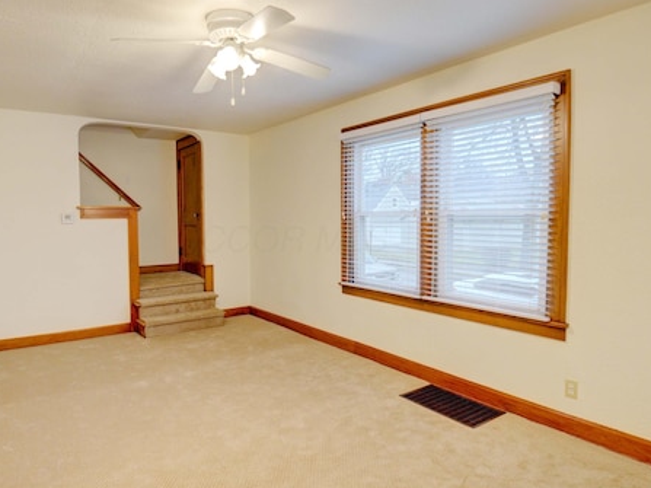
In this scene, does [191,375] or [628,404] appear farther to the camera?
[191,375]

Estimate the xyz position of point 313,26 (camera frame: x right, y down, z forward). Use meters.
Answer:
(-0.07, -1.24, 2.54)

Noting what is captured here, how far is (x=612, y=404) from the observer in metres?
2.64

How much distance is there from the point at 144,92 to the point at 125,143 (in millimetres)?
2645

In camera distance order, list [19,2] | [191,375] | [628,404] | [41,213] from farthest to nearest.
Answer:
[41,213] > [191,375] > [628,404] > [19,2]

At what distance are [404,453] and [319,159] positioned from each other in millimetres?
3044

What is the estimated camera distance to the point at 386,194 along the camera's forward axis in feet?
13.1

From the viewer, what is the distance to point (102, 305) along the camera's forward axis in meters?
4.85

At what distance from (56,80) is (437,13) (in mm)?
2858

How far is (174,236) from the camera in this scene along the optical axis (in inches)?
258

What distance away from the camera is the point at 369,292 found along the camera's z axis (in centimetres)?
419

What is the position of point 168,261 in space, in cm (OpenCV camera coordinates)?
(-236, 26, 651)

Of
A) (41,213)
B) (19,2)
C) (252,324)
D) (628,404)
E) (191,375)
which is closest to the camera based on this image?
(19,2)

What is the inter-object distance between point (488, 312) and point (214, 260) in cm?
358

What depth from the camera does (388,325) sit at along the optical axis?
4.00 meters

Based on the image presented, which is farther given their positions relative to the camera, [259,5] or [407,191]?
[407,191]

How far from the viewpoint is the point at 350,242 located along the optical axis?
439 centimetres

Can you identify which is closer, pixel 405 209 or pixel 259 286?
pixel 405 209

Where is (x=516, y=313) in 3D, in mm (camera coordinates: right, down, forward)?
(1244, 457, 3036)

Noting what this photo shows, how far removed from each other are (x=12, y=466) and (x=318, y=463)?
162 centimetres

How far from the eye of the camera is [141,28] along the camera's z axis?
2.46 meters

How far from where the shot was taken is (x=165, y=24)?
2.41m

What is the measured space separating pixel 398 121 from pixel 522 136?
3.53 ft
